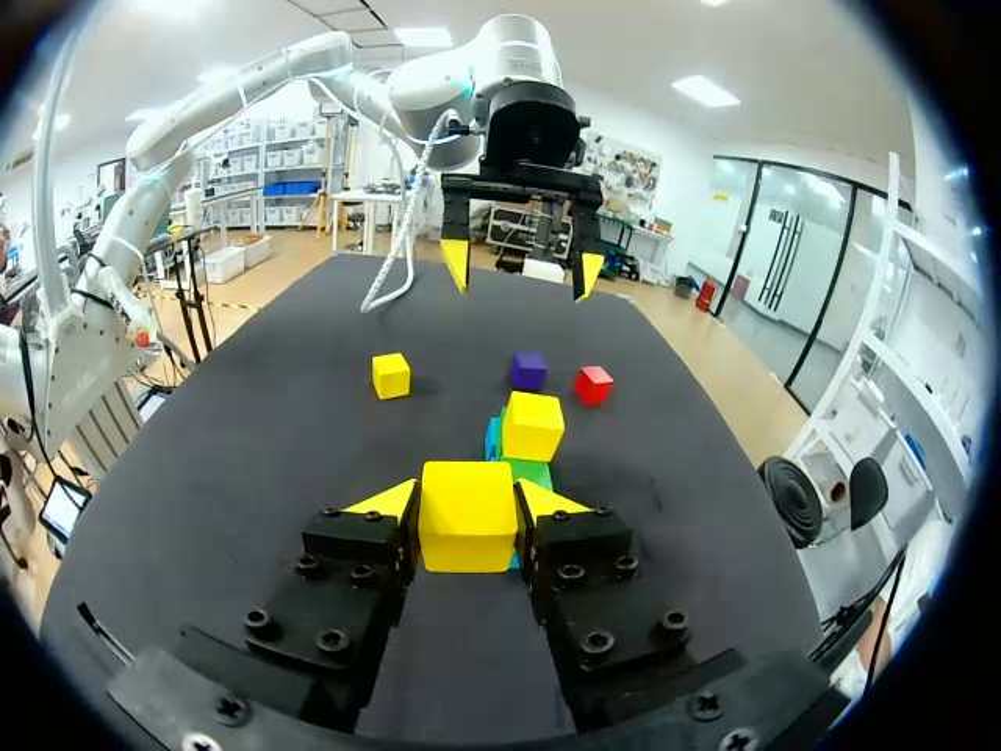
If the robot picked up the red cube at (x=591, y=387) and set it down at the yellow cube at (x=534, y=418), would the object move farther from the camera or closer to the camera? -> Closer.
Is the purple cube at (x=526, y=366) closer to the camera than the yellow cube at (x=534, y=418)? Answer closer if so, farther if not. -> Farther.
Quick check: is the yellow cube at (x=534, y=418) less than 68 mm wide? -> Yes.
